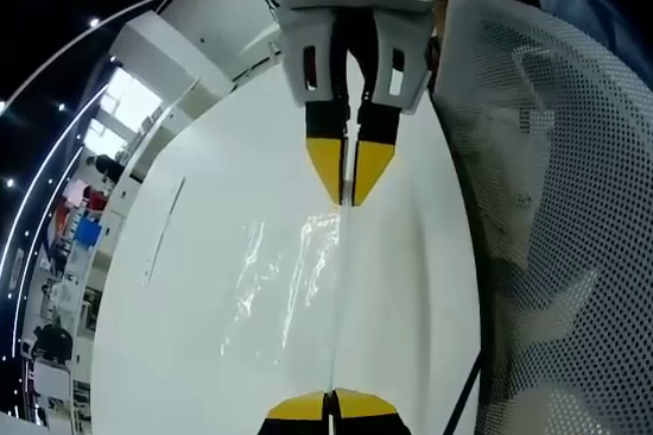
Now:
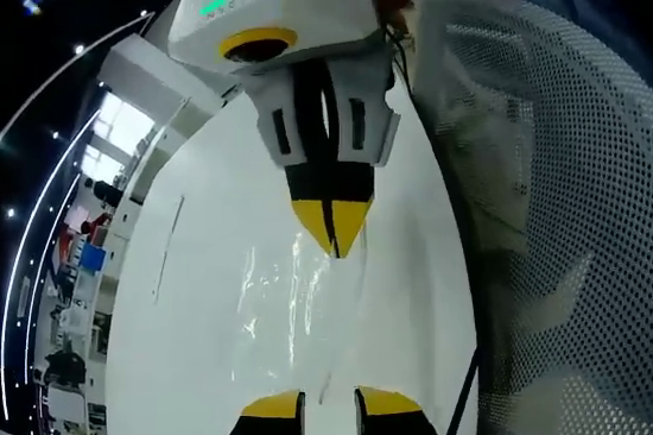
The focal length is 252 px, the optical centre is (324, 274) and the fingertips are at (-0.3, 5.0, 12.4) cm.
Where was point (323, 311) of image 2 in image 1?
[326, 294]
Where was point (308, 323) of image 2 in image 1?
[308, 304]
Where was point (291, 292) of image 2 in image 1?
[293, 279]
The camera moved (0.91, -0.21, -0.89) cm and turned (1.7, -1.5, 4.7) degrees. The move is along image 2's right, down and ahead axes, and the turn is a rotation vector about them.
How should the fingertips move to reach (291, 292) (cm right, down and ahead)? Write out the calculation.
Match in image 1: (293, 279)
Lens distortion: small
Corrected for the turn = (293, 279) rotated by (-1.7, 1.5, -4.7) degrees = (300, 289)
Disparity in x = 300 − 291 = 9 px, too small to triangulate
Depth ≈ 27.3 cm
Right of the camera = (x − centre x) × depth ÷ focal length = (291 − 324) × 27.3 ÷ 252 = -3.6 cm
Down from the camera = (y − centre y) × depth ÷ focal length = (292 − 274) × 27.3 ÷ 252 = 2.0 cm
From the fingertips = (right, down, depth) − fingertips = (-3.6, 2.0, 27.3) − (-0.3, 5.0, 12.4) = (-3.3, -3.0, 14.9) cm
Would the fingertips close on that exact spot? no
